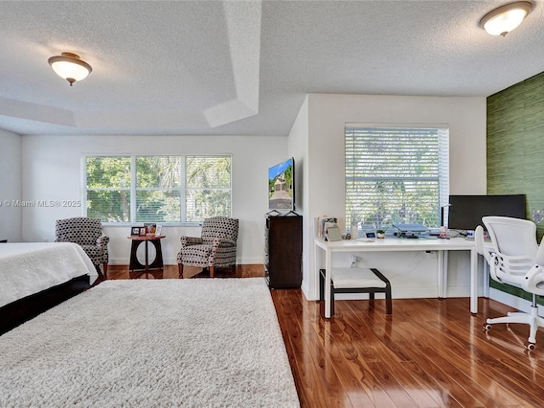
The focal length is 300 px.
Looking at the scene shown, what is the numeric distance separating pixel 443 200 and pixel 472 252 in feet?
2.65

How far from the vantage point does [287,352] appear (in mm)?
2246

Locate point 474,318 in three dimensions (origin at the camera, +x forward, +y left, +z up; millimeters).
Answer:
(2984, -1991, -1126)

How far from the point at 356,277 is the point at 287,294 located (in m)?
1.01

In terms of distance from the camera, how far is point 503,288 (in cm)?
344

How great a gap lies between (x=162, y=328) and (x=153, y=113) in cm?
354

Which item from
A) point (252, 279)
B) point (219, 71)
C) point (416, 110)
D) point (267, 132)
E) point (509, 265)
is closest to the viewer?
point (509, 265)

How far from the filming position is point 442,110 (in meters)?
3.66

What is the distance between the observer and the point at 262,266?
5283mm

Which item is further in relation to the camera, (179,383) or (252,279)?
(252,279)

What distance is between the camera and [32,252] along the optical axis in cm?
292

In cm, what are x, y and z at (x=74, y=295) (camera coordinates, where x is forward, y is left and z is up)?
(348, 235, -109)

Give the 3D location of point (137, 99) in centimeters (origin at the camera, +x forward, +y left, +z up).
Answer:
(399, 183, 142)

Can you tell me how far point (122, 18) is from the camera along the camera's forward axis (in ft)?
7.06

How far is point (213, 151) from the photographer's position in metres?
5.52

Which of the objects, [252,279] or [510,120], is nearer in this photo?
[510,120]

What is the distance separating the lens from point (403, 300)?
353 cm

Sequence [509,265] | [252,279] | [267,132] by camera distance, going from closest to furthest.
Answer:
[509,265] < [252,279] < [267,132]

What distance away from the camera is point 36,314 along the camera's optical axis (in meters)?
2.89

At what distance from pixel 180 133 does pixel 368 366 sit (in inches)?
180

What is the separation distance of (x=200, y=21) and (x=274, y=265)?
2.80 m

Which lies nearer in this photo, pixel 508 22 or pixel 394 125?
pixel 508 22

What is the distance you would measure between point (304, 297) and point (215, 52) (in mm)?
2786
